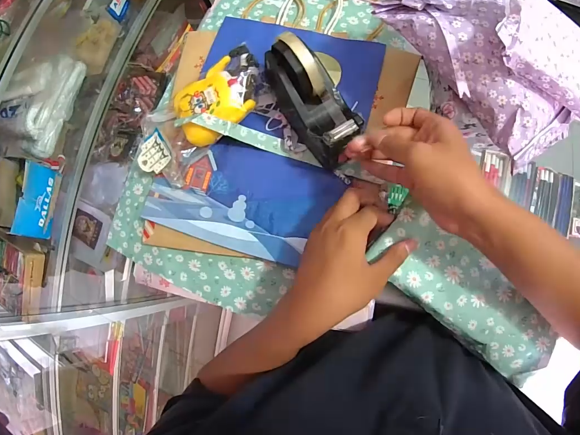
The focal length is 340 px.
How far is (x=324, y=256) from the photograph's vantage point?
31.1 centimetres

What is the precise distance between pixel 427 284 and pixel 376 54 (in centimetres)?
31.6

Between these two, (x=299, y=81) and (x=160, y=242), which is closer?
(x=299, y=81)

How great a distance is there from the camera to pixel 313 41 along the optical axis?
1.437 ft

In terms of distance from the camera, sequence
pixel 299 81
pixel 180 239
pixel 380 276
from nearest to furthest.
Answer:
pixel 380 276, pixel 299 81, pixel 180 239

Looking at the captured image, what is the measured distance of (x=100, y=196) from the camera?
68.9 centimetres

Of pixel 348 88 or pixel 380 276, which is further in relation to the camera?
pixel 348 88

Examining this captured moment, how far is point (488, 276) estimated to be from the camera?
316mm

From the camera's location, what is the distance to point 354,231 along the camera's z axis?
0.31 metres

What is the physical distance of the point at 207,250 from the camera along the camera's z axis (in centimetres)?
43.1

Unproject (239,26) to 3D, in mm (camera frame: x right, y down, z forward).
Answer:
(-84, -285, 455)

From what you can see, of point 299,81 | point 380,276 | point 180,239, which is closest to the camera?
point 380,276

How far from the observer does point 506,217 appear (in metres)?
0.23

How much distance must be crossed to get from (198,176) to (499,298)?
39.7 centimetres

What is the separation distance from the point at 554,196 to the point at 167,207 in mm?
728

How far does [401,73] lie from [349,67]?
0.07 meters

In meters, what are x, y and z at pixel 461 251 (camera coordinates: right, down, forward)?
(0.181, 0.040, 0.331)

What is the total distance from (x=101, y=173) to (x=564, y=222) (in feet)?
3.43

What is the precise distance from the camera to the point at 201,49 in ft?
1.53

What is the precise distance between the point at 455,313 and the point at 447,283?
1.36 inches

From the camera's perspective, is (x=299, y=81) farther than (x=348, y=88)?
No

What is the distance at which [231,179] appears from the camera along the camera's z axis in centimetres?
43.6

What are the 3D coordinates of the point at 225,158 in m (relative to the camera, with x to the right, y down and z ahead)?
(-0.087, -0.076, 0.442)
